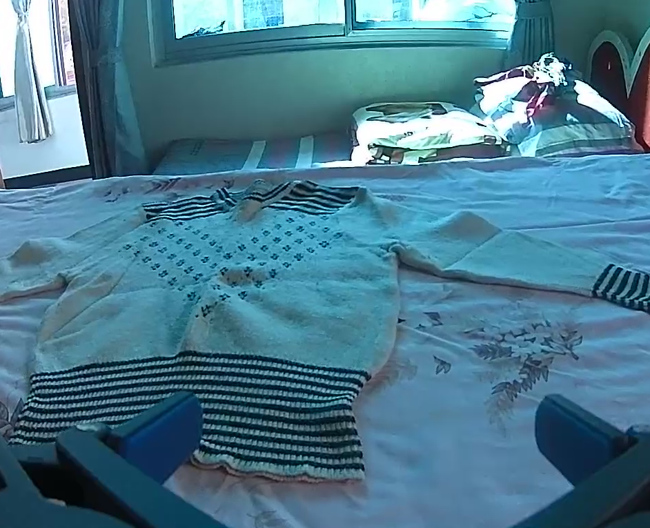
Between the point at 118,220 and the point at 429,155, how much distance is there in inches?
45.86

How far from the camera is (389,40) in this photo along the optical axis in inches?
83.29

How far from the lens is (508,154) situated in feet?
5.414

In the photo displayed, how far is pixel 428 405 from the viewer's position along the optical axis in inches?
15.15

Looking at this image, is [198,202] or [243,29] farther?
[243,29]

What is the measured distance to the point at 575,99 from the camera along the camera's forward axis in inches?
62.11

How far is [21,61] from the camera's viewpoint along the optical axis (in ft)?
11.022

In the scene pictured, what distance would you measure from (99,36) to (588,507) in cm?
235.3

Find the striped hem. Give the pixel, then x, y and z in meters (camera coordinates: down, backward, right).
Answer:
(220, 408), at (0.111, -0.383, -0.083)

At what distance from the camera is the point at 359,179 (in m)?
0.833

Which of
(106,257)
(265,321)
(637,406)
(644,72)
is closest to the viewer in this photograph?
(637,406)

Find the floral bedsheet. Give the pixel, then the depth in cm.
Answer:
[627,359], 39.7 cm

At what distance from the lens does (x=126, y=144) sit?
7.015 feet

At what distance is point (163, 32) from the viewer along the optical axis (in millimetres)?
2109

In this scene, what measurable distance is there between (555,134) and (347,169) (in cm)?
101.9

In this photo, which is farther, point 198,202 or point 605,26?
point 605,26

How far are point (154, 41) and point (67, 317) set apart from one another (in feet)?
6.491

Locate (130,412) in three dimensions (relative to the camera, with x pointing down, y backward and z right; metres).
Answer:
(0.119, -0.385, -0.161)

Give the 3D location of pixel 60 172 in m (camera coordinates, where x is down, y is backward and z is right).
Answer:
(-0.654, -3.290, -1.907)
